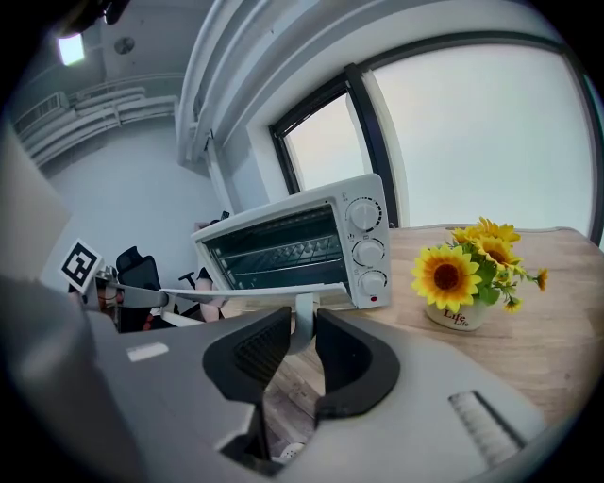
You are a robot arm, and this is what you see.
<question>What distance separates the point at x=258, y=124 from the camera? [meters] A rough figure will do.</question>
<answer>1.1 m</answer>
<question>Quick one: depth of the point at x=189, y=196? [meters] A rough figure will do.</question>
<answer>1.5 m</answer>
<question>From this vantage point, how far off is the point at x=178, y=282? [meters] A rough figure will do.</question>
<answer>1.4 m</answer>
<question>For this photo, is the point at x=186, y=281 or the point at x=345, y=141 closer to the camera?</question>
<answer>the point at x=345, y=141</answer>
